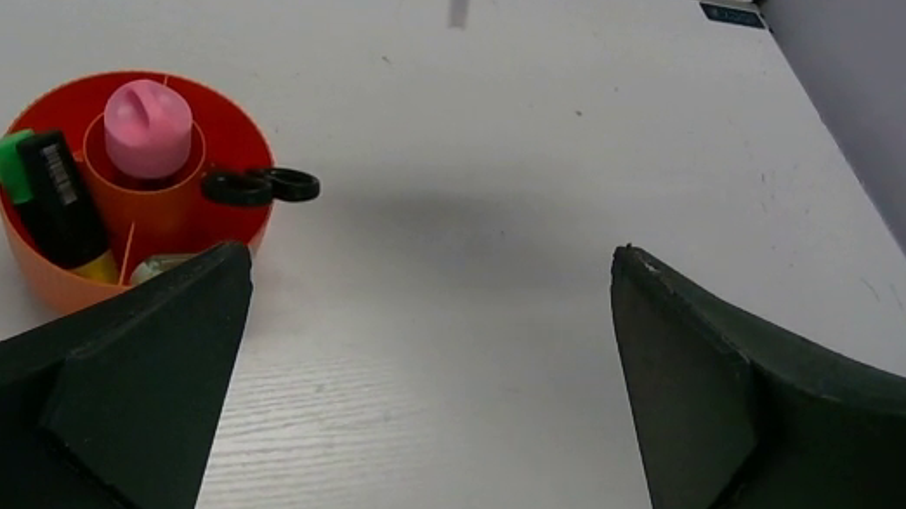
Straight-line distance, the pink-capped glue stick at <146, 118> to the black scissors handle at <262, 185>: 3 inches.
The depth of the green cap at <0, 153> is 14 inches.
